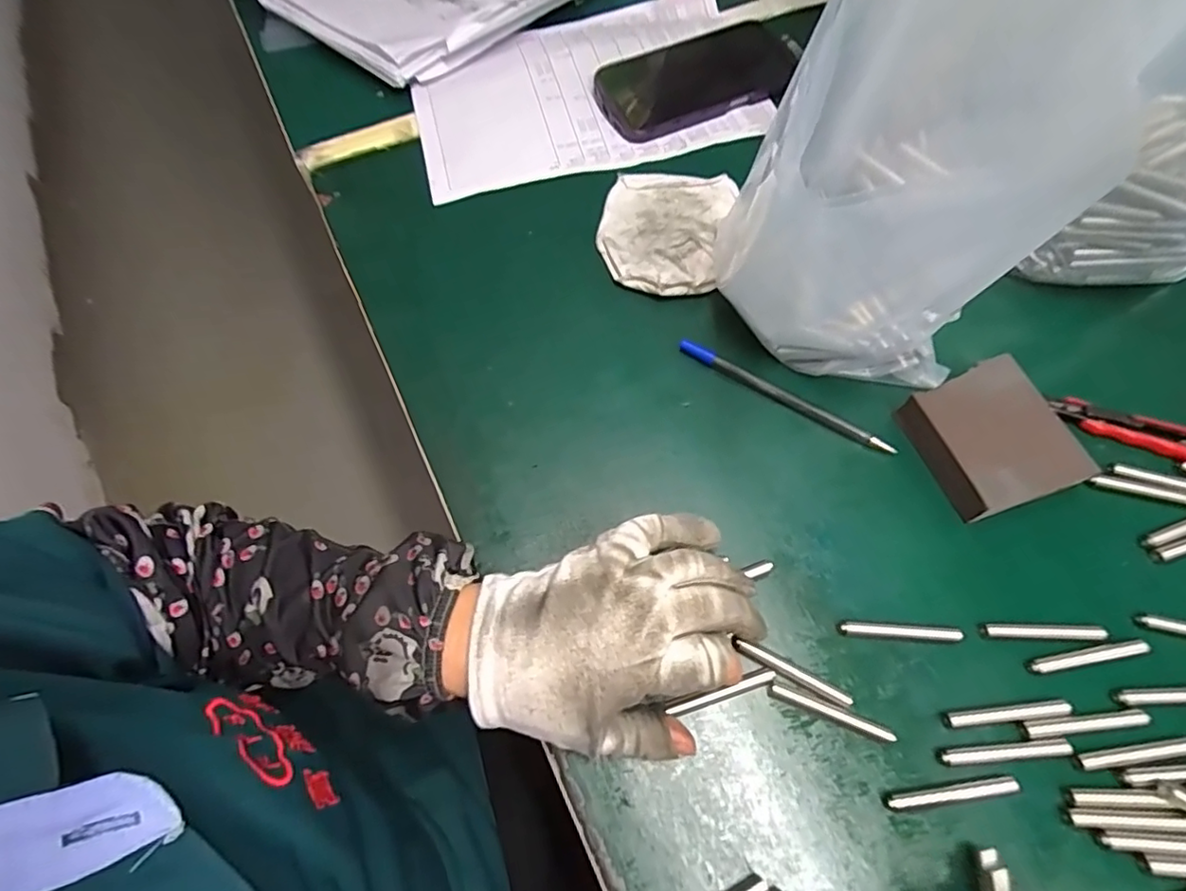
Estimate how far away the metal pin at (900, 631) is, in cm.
29.8
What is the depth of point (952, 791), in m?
0.263
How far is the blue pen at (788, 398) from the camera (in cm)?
36.4
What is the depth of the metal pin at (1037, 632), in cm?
29.7
